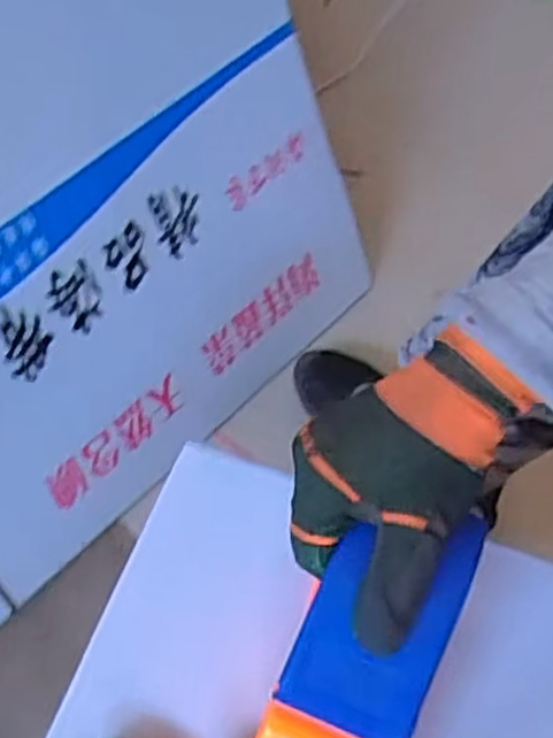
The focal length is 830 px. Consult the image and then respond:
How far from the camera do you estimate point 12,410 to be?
672 millimetres

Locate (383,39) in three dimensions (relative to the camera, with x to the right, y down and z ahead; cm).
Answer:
(13.0, -43.2, 125.2)

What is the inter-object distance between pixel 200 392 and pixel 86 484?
15.3 centimetres

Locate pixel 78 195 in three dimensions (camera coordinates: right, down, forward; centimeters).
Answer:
(-16.6, -14.0, 69.8)

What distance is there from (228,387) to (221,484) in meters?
0.381

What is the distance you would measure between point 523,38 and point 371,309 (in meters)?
0.653

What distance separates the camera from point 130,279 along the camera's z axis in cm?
75.3

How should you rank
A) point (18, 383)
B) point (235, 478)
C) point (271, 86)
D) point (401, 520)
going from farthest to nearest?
1. point (271, 86)
2. point (18, 383)
3. point (235, 478)
4. point (401, 520)

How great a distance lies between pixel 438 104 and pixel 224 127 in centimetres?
59.3

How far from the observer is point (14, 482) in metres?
0.680

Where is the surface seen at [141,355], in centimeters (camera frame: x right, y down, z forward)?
(-12.5, -1.1, 76.2)

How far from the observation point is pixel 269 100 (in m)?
0.836

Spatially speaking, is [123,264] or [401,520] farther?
[123,264]

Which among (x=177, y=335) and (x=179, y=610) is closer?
(x=179, y=610)

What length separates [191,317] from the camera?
81.0cm

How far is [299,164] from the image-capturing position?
0.888m

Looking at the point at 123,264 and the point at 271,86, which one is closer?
the point at 123,264

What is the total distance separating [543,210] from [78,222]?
0.347m

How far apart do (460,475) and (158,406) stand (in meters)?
0.465

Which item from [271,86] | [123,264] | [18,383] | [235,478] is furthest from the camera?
[271,86]

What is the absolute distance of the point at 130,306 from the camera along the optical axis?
2.477ft

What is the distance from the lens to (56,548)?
28.33 inches

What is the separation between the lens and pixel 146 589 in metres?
0.434
